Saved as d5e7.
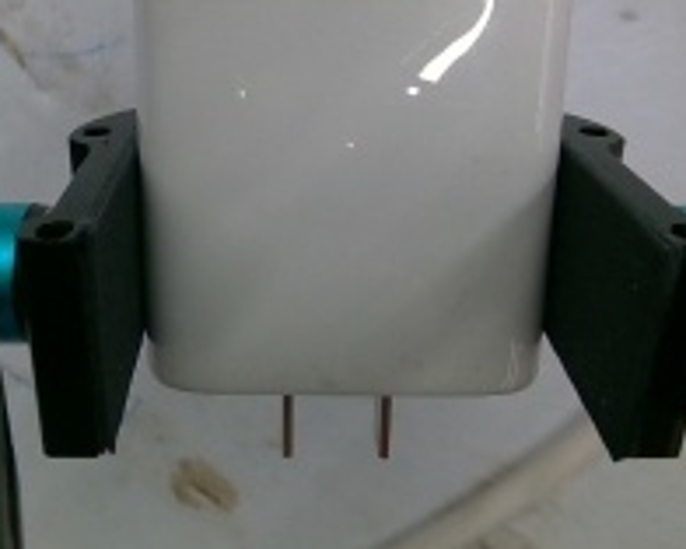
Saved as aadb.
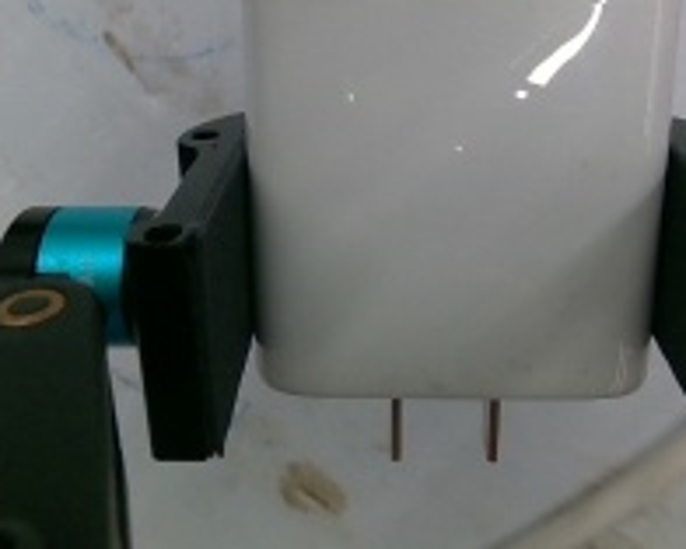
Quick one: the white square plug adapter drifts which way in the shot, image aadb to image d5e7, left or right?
Left
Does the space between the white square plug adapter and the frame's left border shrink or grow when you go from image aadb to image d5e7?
Shrink
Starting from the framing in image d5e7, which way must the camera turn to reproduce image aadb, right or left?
Left
